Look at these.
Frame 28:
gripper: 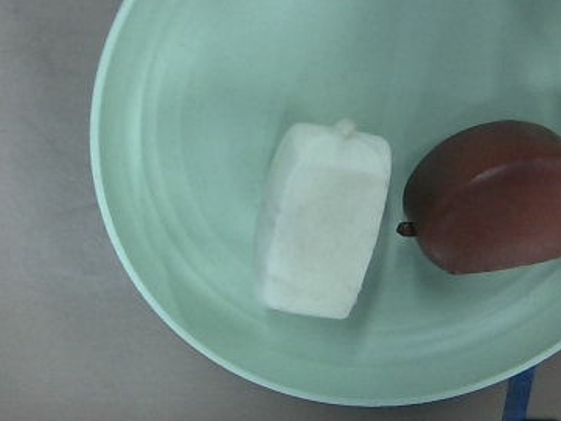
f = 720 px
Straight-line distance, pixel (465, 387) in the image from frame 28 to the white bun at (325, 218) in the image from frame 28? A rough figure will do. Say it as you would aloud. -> Ten centimetres.
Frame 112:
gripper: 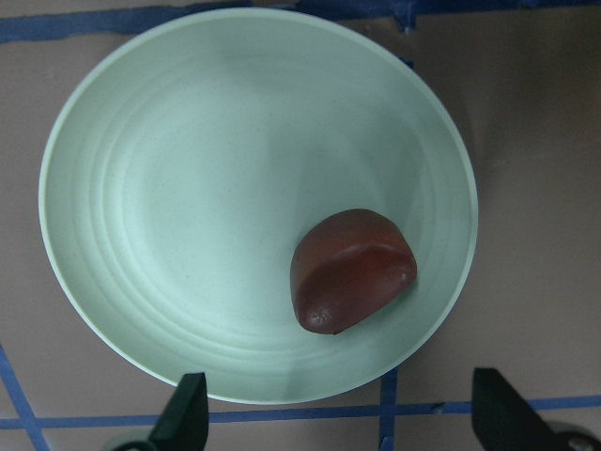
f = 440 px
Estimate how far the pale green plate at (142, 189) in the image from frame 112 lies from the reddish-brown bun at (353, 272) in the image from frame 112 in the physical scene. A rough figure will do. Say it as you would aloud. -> Eleven centimetres.
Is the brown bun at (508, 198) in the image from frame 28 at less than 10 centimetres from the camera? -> No.
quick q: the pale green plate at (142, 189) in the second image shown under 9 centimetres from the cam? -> No.
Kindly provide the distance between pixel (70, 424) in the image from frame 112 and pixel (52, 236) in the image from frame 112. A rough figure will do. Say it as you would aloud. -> Sixteen centimetres.
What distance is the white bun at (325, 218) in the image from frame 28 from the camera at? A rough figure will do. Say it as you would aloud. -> Twenty-two centimetres.
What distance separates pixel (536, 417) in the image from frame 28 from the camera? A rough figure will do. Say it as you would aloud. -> Thirty-two centimetres.
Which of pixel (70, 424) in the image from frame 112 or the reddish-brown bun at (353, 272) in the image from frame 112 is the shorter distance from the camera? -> The reddish-brown bun at (353, 272) in the image from frame 112.
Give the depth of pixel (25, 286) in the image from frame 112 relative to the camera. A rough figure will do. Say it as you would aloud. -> Twenty-five centimetres.
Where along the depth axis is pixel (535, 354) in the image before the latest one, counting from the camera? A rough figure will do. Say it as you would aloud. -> Twenty-seven centimetres.
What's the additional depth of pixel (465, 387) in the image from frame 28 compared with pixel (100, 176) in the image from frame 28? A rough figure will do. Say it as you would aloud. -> Four centimetres.
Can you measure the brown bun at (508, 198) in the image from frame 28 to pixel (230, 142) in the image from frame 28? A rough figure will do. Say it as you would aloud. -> Nine centimetres.
